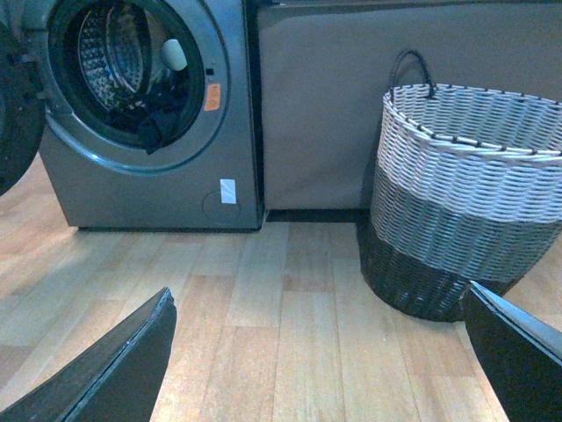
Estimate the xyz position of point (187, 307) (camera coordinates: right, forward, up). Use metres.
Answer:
(-0.220, 0.817, -0.215)

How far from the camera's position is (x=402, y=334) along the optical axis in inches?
29.33

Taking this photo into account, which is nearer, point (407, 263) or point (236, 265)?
point (407, 263)

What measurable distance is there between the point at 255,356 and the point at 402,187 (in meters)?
0.437

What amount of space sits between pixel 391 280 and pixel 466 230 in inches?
8.51

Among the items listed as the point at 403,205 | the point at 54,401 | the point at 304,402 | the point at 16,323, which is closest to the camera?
the point at 54,401

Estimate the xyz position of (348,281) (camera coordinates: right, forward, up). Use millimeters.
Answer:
(170, 893, -170)

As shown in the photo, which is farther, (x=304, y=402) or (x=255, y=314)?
(x=255, y=314)

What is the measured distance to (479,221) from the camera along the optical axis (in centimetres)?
60.6

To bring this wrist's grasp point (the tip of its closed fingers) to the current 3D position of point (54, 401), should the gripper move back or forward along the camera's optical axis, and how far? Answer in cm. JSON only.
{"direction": "back", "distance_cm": 3.8}

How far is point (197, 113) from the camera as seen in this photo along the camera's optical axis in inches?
33.59

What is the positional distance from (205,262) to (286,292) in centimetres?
24.8

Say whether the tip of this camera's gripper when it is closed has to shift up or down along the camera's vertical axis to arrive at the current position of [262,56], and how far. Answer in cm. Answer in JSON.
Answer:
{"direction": "up", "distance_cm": 38.8}

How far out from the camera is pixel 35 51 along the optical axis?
2.583 feet

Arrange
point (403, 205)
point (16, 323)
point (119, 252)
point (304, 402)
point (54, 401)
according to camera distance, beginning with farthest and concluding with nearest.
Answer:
1. point (119, 252)
2. point (16, 323)
3. point (403, 205)
4. point (304, 402)
5. point (54, 401)

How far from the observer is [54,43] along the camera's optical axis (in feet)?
2.573

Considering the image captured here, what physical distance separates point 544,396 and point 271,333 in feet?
2.328

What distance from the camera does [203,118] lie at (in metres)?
0.852

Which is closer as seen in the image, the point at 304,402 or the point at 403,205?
the point at 304,402

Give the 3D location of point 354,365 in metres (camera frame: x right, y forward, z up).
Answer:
(0.141, 0.672, -0.290)

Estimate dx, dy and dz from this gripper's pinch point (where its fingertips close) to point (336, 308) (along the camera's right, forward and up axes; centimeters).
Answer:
(12.2, 71.7, -19.5)

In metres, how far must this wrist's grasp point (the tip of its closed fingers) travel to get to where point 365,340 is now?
0.692

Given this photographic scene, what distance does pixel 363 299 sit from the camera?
840 mm

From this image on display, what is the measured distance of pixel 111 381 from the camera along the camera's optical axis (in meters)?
0.070

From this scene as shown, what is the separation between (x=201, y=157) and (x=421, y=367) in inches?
27.11

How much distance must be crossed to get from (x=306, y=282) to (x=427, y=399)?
37.5 cm

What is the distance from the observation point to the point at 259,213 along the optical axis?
1.037 metres
